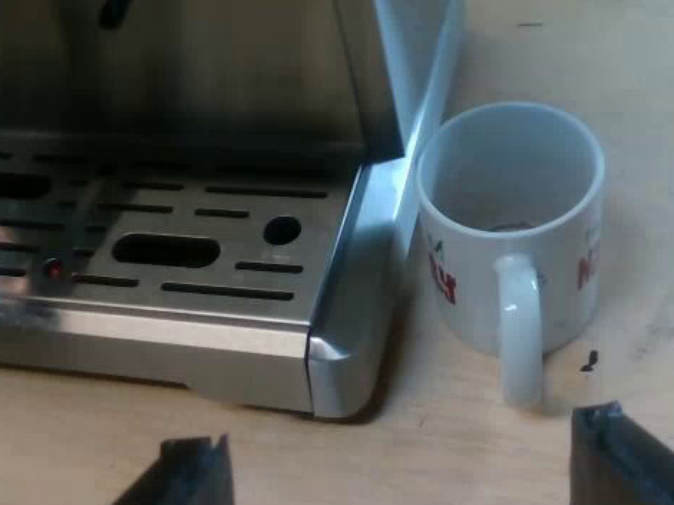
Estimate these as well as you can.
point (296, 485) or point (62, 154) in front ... point (296, 485)
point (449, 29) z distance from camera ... 0.517 m
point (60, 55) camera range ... 0.456 m
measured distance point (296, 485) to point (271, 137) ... 0.182 m
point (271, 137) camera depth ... 0.469 m
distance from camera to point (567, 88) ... 0.532 m
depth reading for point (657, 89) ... 0.517 m
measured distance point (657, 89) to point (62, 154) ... 0.343 m
